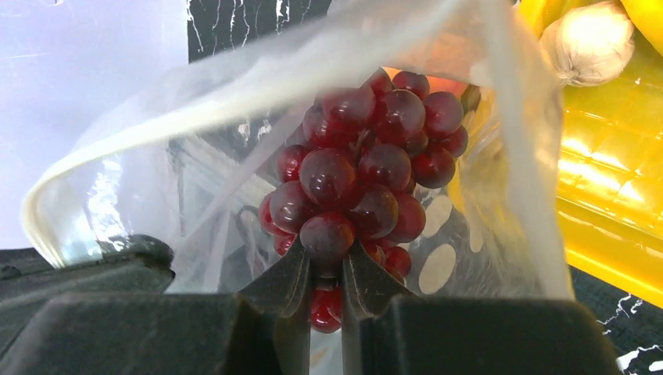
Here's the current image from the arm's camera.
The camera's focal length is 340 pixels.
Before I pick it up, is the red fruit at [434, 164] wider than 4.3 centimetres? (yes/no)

No

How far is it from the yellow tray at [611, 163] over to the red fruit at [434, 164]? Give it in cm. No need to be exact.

17 centimetres

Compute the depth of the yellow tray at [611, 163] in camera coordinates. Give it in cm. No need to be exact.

23 centimetres

